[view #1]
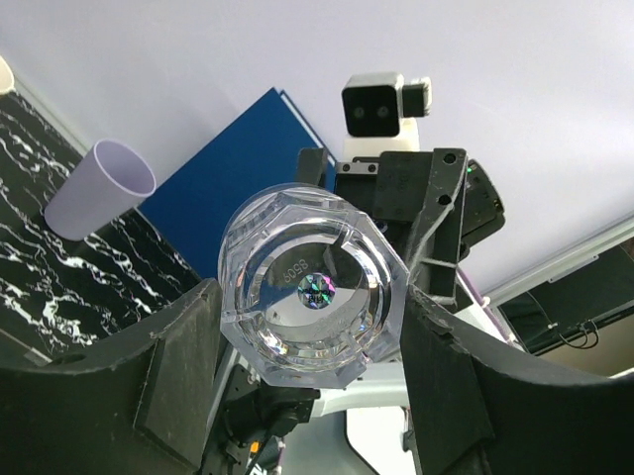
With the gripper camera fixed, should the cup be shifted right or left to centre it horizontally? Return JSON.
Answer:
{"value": "right"}
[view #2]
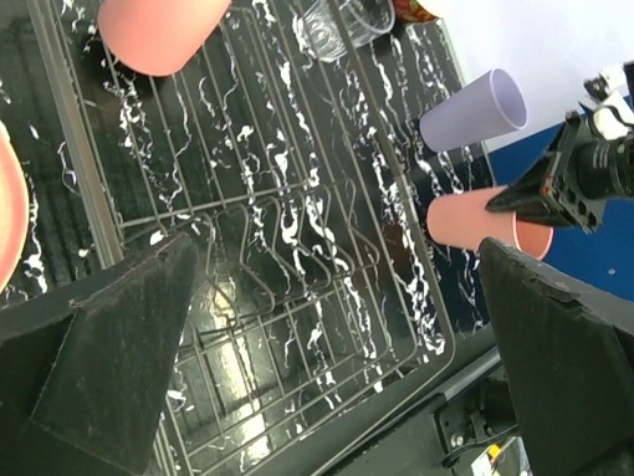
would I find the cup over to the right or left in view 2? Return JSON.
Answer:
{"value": "right"}
